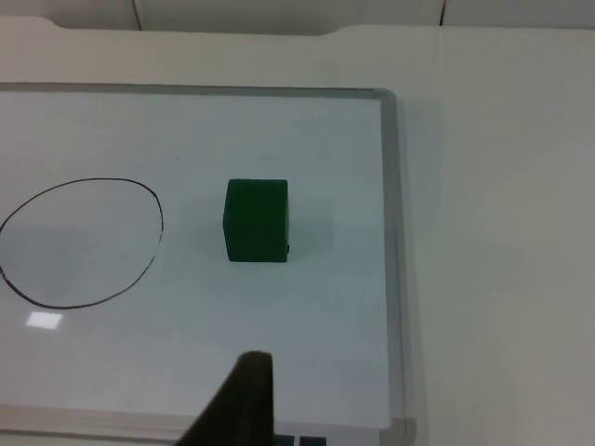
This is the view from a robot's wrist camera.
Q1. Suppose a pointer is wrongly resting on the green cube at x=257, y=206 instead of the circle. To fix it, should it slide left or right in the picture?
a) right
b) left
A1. b

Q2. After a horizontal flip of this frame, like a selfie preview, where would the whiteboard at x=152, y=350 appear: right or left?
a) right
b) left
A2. a

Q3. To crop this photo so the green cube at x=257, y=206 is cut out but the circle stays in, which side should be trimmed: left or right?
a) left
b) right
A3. b

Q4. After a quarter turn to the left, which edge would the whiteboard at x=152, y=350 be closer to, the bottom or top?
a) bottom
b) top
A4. a

